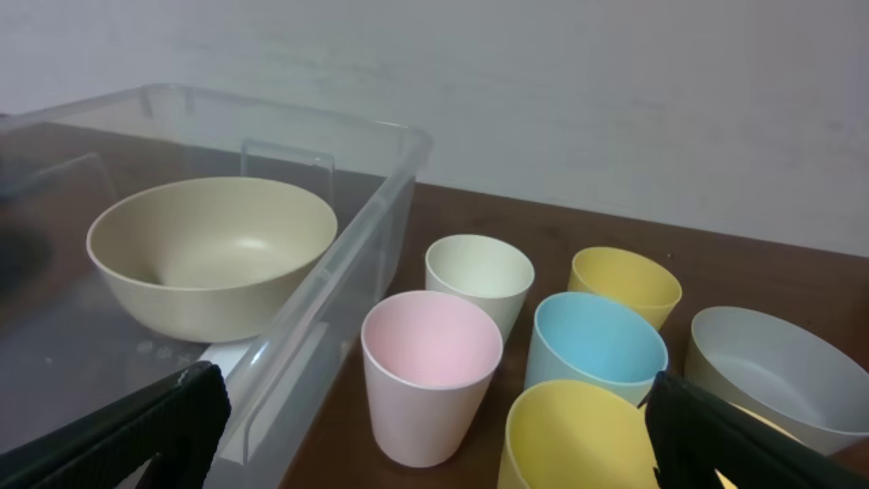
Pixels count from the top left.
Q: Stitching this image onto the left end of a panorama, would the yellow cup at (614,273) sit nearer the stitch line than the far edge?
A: yes
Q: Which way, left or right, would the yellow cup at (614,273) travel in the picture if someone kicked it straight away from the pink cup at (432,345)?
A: right
